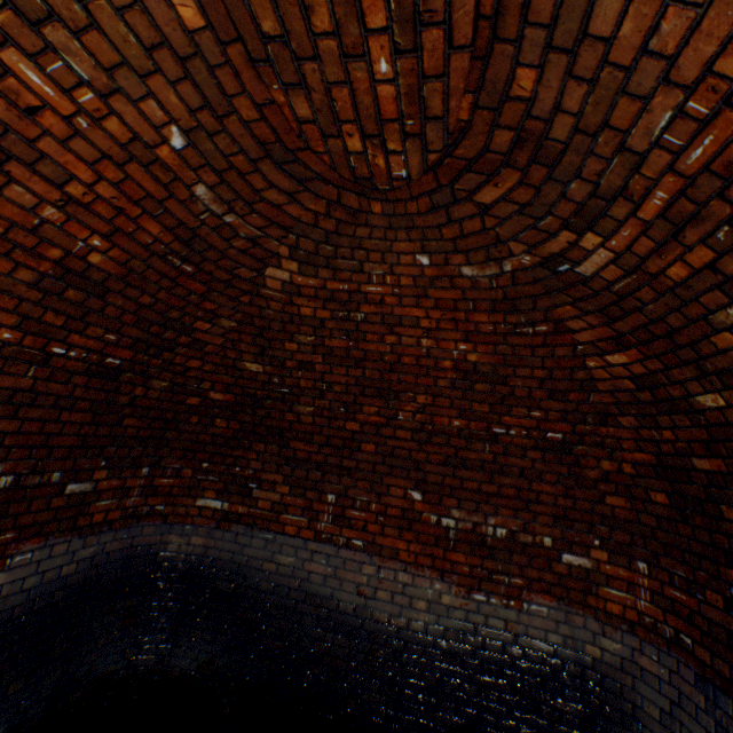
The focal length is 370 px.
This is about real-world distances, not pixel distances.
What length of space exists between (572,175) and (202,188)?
6.26 ft

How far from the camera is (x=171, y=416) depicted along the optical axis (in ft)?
11.6

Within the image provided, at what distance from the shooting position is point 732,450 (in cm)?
199

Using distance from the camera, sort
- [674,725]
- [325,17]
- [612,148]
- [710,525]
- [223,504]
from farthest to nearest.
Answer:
[223,504] > [674,725] > [710,525] > [612,148] > [325,17]

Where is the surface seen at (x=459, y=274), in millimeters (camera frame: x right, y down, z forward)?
(653, -645, 2564)

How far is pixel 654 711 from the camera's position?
2.60m

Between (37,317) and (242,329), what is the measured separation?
141cm

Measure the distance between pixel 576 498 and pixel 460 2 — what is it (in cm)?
335

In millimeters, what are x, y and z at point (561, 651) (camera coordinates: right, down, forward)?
(1606, 2340, 3014)

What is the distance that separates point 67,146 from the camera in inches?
64.0

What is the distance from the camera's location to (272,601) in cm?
354

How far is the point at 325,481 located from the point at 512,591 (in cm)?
191

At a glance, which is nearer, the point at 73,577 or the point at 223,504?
the point at 73,577

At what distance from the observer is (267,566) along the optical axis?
361cm

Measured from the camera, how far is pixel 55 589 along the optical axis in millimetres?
2822

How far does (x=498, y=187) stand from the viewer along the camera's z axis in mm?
1888

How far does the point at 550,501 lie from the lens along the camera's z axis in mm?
3186

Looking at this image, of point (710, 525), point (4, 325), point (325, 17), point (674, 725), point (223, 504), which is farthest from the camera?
point (223, 504)

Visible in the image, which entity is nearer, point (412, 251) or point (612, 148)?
point (612, 148)

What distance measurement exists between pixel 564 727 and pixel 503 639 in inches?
27.8

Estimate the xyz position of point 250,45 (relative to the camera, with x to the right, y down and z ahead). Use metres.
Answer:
(-0.42, -1.16, 1.32)

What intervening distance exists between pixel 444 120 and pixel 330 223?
3.54ft
